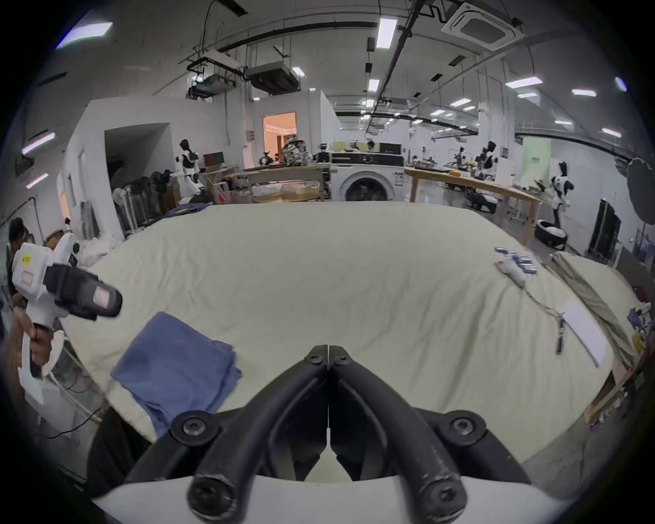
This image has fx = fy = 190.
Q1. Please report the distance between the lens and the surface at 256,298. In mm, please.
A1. 381 mm

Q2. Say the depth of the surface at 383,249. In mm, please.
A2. 542 mm

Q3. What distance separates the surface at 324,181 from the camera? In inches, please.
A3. 67.9 in

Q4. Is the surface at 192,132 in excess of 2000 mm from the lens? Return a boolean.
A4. true

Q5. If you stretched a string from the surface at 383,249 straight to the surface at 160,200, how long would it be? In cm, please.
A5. 523.1 cm

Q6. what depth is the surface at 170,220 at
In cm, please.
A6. 89.8 cm

